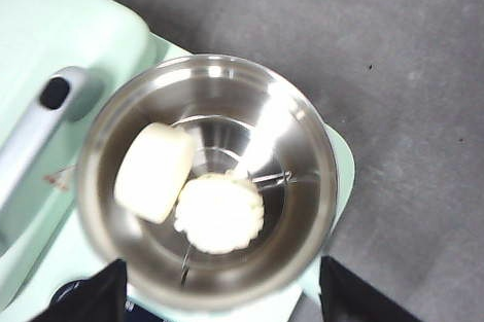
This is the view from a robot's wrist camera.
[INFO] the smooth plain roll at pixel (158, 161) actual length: 60 mm
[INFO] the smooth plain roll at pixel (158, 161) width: 40 mm
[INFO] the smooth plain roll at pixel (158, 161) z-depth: 287 mm
